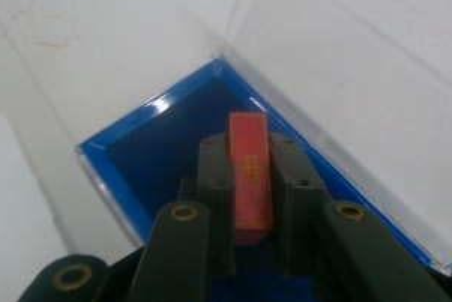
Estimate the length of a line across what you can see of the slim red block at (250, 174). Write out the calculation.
Physical size ≈ 3.9 cm
Edge pixels: (247, 112), (255, 244)
Size in pixels = √((255 − 247)² + (244 − 112)²) = 132 px
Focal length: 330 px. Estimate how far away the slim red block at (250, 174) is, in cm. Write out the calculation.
Depth = focal length × physical size ÷ size in pixels = 330 × 3.9 ÷ 132 = 9.8 cm
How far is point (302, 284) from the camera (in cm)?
12.2
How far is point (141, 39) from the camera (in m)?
0.198
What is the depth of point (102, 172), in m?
0.143
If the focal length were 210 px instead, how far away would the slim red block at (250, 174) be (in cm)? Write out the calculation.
Depth = focal length × physical size ÷ size in pixels = 210 × 3.9 ÷ 132 = 6.2 cm
